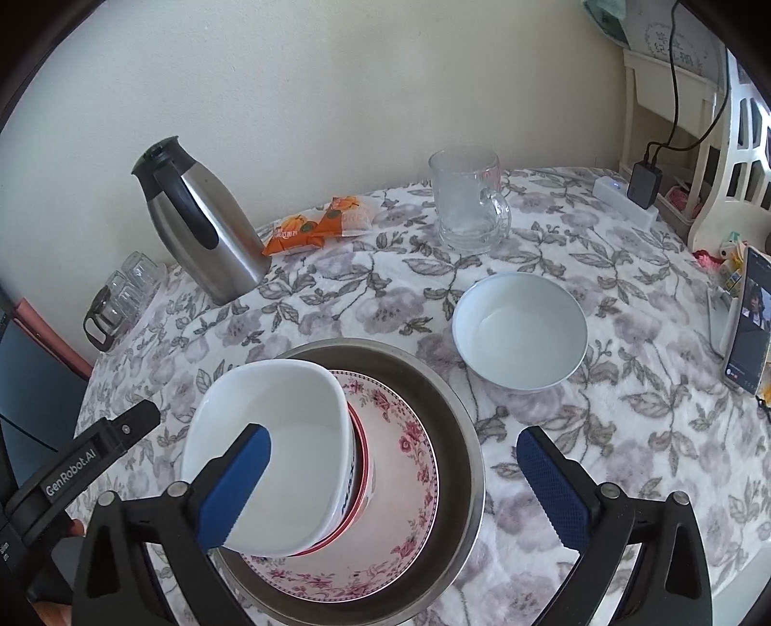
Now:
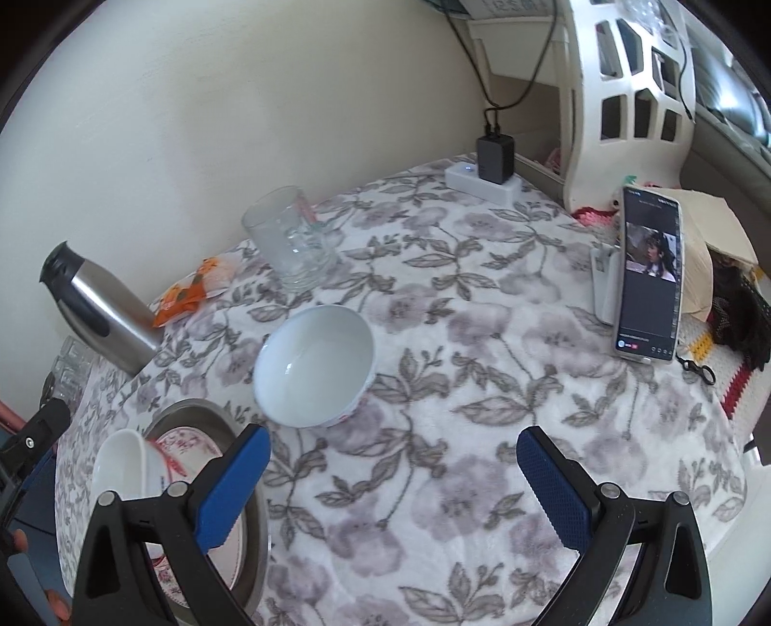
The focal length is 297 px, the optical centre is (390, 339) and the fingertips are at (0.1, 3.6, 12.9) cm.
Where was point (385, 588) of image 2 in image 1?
[544, 564]
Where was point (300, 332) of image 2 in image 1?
[496, 293]
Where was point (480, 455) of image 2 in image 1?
[638, 440]
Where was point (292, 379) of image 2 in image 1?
[485, 337]
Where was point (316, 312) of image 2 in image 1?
[518, 277]
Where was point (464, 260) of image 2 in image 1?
[620, 268]
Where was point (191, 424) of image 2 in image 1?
[350, 368]
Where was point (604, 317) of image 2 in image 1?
[719, 347]
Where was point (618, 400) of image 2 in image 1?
[720, 416]
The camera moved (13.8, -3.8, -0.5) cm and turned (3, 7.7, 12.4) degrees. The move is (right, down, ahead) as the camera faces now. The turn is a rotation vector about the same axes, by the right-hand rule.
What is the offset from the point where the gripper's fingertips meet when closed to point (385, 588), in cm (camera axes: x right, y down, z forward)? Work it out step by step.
Match in image 1: (544, 564)
Lens distortion: too large to triangulate
Depth by eye ≈ 17.0 cm
Right of the camera ≈ -0.4 cm
Down from the camera ≈ 19.3 cm
Offset = (right, down, depth) - fingertips = (-0.4, 19.3, 17.0) - (0.1, 3.6, 12.9) = (-0.5, 15.7, 4.1) cm
Between the fingers? no
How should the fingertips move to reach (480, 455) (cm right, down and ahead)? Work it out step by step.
Match in image 1: (638, 440)
Lens distortion: too large to triangulate
Depth by eye ≈ 21.4 cm
Right of the camera ≈ 7.0 cm
Down from the camera ≈ 9.1 cm
Offset = (right, down, depth) - fingertips = (7.0, 9.1, 21.4) - (0.1, 3.6, 12.9) = (6.9, 5.5, 8.5) cm
Between the fingers? no
